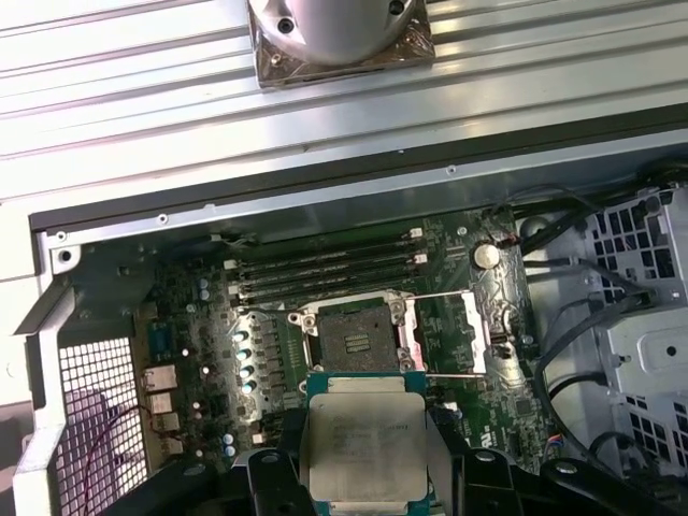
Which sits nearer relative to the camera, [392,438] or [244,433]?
[392,438]

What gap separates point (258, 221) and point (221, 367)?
12.9cm

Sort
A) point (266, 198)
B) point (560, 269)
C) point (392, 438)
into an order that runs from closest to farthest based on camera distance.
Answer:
point (392, 438), point (266, 198), point (560, 269)

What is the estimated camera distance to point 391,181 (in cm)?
20.0

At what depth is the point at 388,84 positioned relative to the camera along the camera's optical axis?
38.1 cm

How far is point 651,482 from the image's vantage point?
0.28 meters

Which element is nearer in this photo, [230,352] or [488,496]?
[488,496]

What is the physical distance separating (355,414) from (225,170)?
279 millimetres

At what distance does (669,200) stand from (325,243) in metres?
0.23

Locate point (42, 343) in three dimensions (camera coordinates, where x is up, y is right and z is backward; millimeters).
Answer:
(-41, -151, -213)

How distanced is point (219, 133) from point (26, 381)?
0.25 metres

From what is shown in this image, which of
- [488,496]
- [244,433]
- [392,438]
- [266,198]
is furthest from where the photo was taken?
[244,433]

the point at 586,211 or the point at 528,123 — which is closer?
the point at 586,211

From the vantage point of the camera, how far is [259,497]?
0.09 metres

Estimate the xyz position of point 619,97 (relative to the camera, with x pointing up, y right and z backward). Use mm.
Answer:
(143, 240, -363)

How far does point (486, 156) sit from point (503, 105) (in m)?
0.21

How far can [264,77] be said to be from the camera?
1.228ft

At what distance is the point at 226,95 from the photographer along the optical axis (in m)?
0.38

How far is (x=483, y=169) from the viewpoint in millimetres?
200

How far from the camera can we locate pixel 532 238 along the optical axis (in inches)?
13.91

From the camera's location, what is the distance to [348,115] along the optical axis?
1.245 feet

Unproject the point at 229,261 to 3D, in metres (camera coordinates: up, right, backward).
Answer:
(0.001, -0.086, -0.330)

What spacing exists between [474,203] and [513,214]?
0.129 feet
